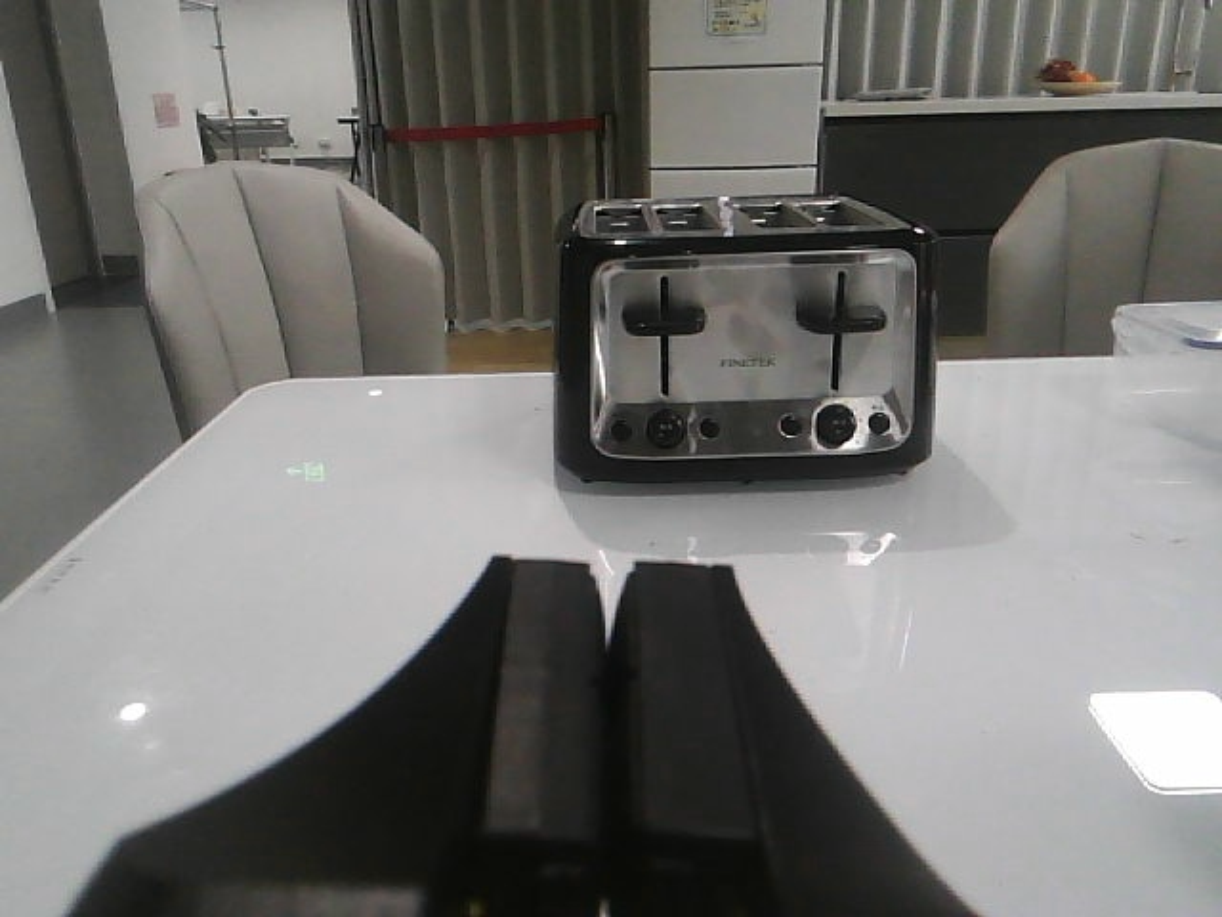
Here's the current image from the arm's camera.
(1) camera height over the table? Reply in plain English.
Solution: The camera is at 26.3 cm.
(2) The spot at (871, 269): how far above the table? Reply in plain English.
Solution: Its height is 15.1 cm.
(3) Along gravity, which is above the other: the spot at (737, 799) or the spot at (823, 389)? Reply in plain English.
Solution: The spot at (737, 799) is higher.
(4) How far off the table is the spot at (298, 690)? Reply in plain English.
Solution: Its height is 0.0 cm.
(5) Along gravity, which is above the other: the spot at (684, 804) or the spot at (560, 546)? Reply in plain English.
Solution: It's the spot at (684, 804).
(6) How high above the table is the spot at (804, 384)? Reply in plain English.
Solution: Its height is 7.5 cm.
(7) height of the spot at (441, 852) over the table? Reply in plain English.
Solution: Its height is 21.5 cm.
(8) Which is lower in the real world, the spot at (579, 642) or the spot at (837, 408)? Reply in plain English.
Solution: It's the spot at (837, 408).
